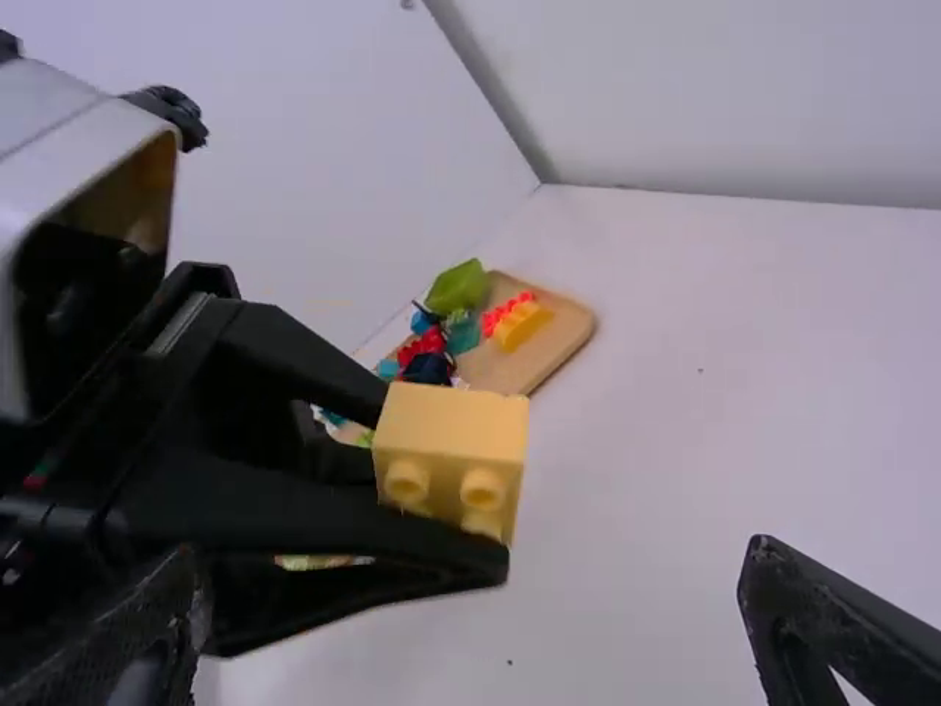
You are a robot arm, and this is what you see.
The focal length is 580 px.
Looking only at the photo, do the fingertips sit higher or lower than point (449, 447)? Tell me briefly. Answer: In the photo, the fingertips appear lower than point (449, 447).
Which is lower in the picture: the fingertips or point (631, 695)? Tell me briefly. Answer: In the picture, point (631, 695) appears lower than the fingertips.
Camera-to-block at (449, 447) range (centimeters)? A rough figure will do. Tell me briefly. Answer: 12cm or so.
